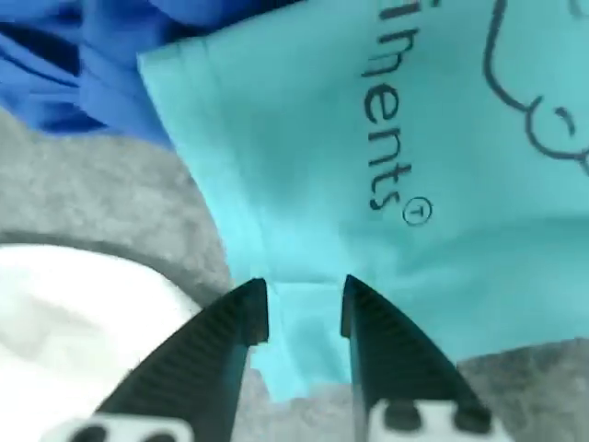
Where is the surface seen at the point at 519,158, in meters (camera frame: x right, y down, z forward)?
(0.083, -0.023, 0.154)

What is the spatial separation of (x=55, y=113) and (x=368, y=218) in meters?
0.114

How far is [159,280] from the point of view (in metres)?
0.166

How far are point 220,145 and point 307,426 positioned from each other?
0.142m

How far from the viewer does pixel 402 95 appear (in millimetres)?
141

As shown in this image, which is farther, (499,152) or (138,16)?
(499,152)

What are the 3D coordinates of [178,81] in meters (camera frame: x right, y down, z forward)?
(-0.032, -0.039, 0.117)

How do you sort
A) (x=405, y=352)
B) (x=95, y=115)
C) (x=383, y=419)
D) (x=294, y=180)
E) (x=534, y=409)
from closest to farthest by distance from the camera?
(x=383, y=419) → (x=405, y=352) → (x=95, y=115) → (x=294, y=180) → (x=534, y=409)

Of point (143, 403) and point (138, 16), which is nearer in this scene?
point (143, 403)

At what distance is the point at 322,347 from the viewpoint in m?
0.179

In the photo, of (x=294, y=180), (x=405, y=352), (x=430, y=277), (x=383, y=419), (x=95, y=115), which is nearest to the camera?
(x=383, y=419)

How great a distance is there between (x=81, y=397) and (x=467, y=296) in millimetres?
167

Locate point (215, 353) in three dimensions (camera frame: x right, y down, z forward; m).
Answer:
(-0.018, 0.031, 0.098)

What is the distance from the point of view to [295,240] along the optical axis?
6.15 inches

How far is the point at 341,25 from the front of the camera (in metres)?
0.118

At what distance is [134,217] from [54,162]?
0.035 metres

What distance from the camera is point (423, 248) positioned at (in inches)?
6.52

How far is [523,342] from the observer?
0.587 ft

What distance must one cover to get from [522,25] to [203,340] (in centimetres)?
13.8

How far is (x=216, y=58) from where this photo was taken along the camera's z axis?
11.6 centimetres

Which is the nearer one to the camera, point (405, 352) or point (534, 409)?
point (405, 352)

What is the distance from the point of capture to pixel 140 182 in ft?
0.520

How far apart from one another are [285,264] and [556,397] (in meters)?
0.143
